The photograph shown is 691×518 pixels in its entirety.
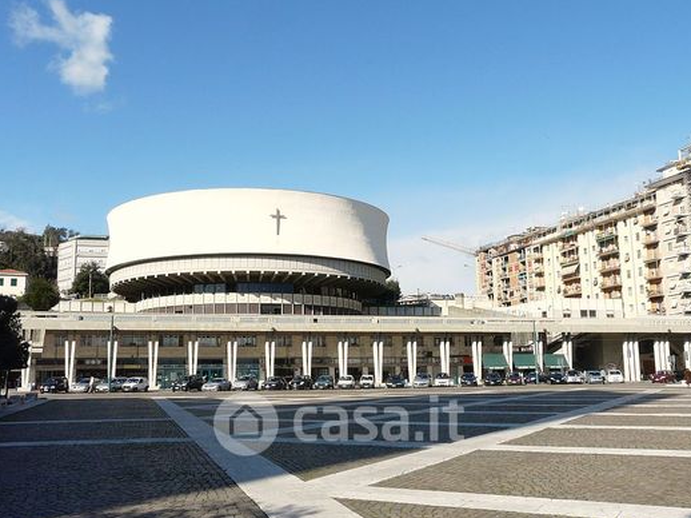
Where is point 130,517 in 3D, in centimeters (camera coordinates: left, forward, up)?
(280, 887, -335)

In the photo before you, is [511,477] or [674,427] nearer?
[511,477]

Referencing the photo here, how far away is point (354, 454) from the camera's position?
48.1ft

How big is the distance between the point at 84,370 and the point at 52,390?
8358mm

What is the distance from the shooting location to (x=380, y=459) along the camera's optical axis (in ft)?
45.1

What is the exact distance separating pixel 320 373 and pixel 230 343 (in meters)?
10.9

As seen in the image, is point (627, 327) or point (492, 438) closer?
point (492, 438)

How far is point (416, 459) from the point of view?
13.7m

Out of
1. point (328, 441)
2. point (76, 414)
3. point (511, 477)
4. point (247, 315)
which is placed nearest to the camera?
point (511, 477)

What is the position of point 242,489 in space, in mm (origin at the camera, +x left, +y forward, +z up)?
(1645, 10885, -3665)

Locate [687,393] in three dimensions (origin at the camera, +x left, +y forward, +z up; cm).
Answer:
(-2068, 4165, -813)

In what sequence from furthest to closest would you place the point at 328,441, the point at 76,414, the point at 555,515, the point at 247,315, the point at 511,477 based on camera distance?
the point at 247,315 > the point at 76,414 > the point at 328,441 > the point at 511,477 > the point at 555,515

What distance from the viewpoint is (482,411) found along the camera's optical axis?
1055 inches

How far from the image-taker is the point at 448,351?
7794cm

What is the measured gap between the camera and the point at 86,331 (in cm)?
6937

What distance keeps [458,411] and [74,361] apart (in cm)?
5268

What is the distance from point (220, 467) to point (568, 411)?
17.2m

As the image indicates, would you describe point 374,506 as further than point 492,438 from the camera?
No

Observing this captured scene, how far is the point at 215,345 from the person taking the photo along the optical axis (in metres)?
72.1

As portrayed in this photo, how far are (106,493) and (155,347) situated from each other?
201 ft

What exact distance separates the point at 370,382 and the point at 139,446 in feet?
160

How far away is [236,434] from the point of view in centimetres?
1919

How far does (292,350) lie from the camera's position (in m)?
74.0
